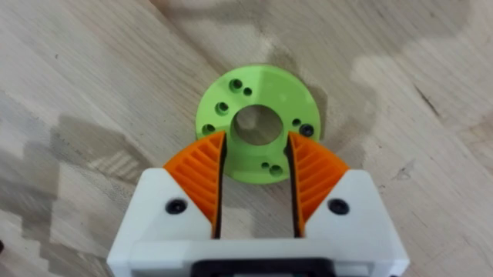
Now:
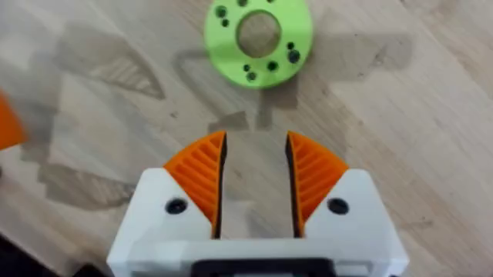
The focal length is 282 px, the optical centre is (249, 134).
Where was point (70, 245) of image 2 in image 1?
out of view
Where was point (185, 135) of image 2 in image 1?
hidden
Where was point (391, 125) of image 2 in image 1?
[411, 236]
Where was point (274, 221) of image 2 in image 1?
out of view
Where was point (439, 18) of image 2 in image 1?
[480, 135]
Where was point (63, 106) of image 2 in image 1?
[61, 193]
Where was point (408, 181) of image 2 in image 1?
out of view
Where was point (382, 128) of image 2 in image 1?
[401, 238]
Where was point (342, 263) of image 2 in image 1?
on the gripper
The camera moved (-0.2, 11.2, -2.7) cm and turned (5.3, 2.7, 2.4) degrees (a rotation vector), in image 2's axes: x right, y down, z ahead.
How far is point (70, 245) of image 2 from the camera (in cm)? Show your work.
Same point in image 1: out of view, so can't triangulate
Depth by eye: about 31.0 cm
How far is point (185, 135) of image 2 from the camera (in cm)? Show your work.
Same point in image 1: hidden, so can't triangulate
Depth by eye: about 27.3 cm
